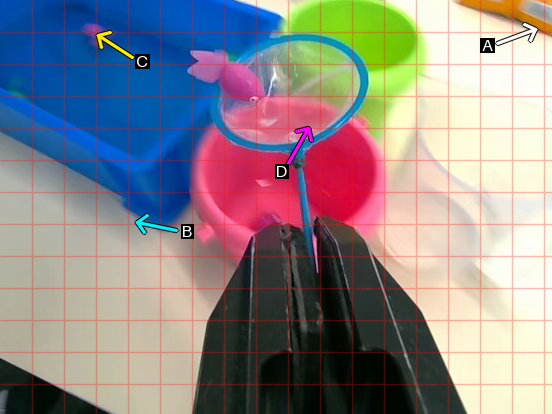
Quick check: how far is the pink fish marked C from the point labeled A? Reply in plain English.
55.8 cm
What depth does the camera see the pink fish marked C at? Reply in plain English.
About 40.3 cm from the camera.
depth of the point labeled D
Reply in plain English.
It's 16.8 cm away.
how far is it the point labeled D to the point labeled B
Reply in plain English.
It comes to 19.1 cm.
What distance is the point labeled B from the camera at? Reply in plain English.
It's about 30.1 cm away.
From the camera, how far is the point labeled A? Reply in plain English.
About 47.9 cm.
